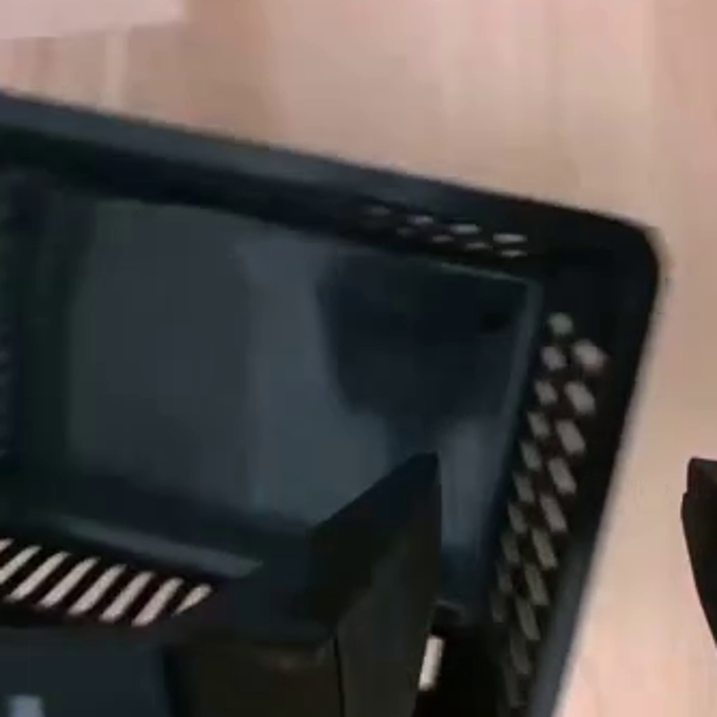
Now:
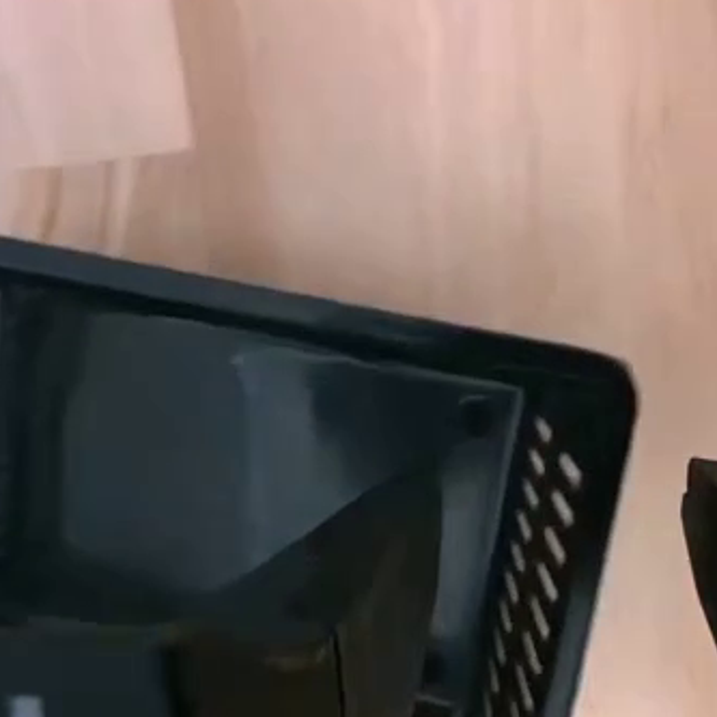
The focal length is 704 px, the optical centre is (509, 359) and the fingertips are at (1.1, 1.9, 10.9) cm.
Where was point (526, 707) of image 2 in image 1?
[530, 636]
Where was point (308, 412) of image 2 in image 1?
[318, 301]
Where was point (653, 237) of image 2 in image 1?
[684, 118]
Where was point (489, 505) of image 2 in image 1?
[501, 406]
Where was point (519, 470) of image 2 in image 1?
[532, 373]
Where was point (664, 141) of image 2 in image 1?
[696, 7]
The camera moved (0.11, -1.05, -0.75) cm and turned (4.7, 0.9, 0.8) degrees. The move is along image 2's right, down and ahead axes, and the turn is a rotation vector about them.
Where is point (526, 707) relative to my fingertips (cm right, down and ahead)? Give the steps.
In image 1: (530, 636)
Lens distortion: small
Without the rotation = (530, 636) rotated by (-4.7, -0.9, -0.8) degrees = (524, 705)
Shift in x = 524 − 526 = -2 px, too small to triangulate
Estimated depth ≈ 13.0 cm
Right of the camera = (x − centre x) × depth ÷ focal length = (526 − 509) × 13.0 ÷ 704 = 0.3 cm
Down from the camera = (y − centre y) × depth ÷ focal length = (707 − 359) × 13.0 ÷ 704 = 6.4 cm
Offset = (right, down, depth) − fingertips = (0.3, 6.4, 13.0) − (1.1, 1.9, 10.9) = (-0.8, 4.5, 2.1) cm
Between the fingers? no
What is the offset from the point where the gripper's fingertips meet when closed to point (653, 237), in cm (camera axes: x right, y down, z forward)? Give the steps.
In image 1: (684, 118)
Lens distortion: small
Without the rotation = (684, 118) rotated by (-4.7, -0.9, -0.8) degrees = (665, 179)
Shift in y = 179 − 237 = -58 px
Pixels from centre = 179 − 359 = -180 px
Depth = (focal length × move down − pixels from centre × move ahead) ÷ shift = (704 × (-1.05) − (-180) × (-0.75)) ÷ (-58) = (-739.2 − 135) ÷ (-58) = -874.2 ÷ (-58) = 15.1 cm
Right of the camera = (x − centre x) × depth ÷ focal length = (653 − 509) × 15.1 ÷ 704 = 3.1 cm
Down from the camera = (y − centre y) × depth ÷ focal length = (237 − 359) × 15.1 ÷ 704 = -2.6 cm
Offset = (right, down, depth) − fingertips = (3.1, -2.6, 15.1) − (1.1, 1.9, 10.9) = (2.0, -4.5, 4.2) cm
Between the fingers? no
